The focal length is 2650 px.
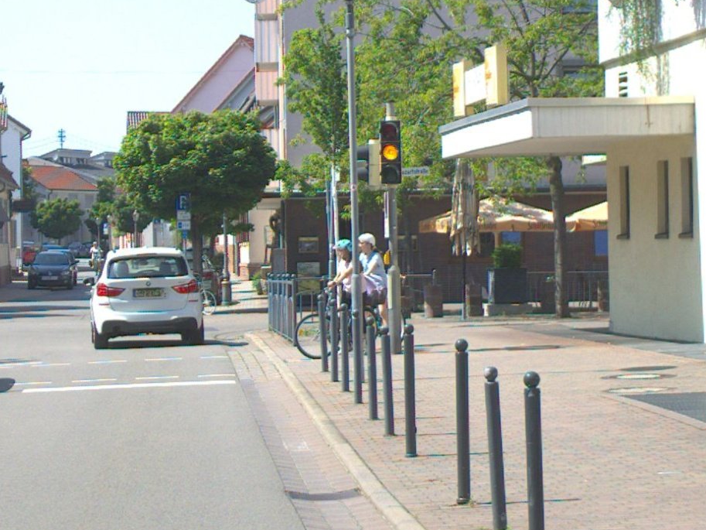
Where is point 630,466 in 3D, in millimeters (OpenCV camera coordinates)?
(1961, 1415, 18848)

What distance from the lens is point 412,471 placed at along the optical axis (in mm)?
19313

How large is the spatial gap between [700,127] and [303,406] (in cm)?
852

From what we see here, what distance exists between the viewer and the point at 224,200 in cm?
6486

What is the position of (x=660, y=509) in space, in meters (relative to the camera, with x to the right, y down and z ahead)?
(1.83, 1.45, 15.92)

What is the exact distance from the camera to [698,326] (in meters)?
34.5

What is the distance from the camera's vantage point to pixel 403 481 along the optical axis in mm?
18561

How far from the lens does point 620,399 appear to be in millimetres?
25541

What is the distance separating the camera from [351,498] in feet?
59.3

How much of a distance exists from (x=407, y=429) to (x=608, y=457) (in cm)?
360

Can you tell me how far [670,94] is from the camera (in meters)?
35.6

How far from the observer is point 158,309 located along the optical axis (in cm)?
4198

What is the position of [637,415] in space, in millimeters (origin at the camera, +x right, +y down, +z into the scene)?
(2471, 1299, 23167)

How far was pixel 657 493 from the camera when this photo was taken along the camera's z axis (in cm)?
1704
